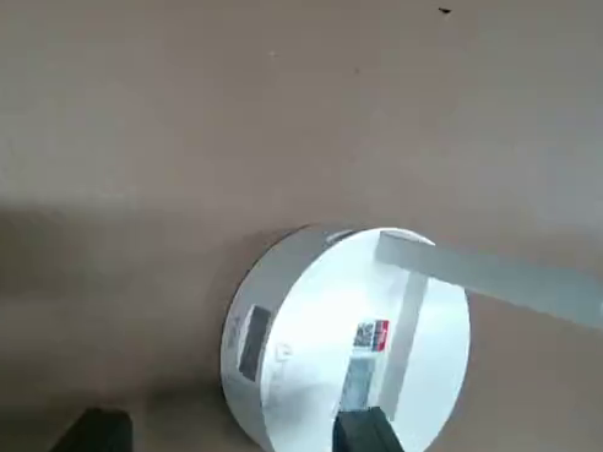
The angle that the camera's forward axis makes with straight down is 33°.
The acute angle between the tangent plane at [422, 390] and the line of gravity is 86°.
